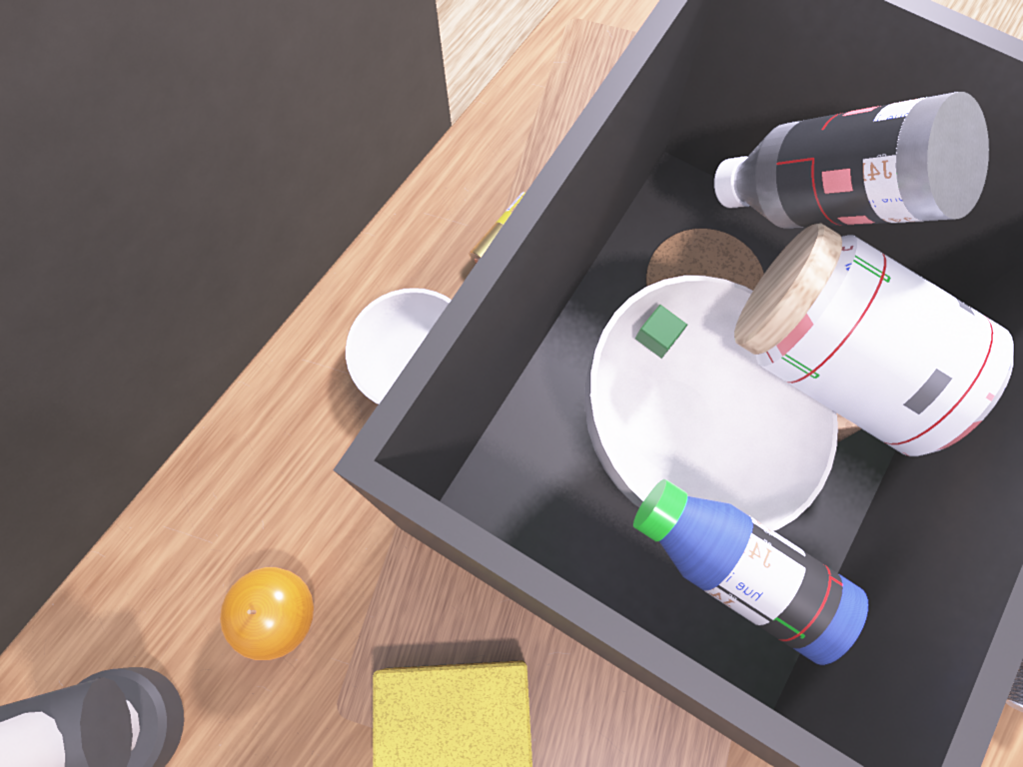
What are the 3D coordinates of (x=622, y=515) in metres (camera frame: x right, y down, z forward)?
(0.082, 0.098, 0.561)

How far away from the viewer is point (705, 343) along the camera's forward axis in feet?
1.68

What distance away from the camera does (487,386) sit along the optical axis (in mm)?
500

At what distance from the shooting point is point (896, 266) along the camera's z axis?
0.41m

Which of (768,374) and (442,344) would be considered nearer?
(442,344)

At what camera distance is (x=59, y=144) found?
0.69 metres

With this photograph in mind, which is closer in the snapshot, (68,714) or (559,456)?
(68,714)

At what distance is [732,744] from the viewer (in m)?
0.52

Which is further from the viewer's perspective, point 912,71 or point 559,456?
point 559,456

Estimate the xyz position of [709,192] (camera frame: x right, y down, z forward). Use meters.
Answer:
(0.168, -0.162, 0.644)

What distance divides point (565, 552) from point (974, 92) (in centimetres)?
39.2

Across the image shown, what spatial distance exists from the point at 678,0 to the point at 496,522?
0.36 metres

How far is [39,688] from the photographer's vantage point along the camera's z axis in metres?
0.53

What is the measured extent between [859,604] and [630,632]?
0.434 feet

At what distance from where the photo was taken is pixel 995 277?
1.867 feet

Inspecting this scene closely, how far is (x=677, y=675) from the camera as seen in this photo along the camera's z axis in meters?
0.32

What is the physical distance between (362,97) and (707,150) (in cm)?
59.9

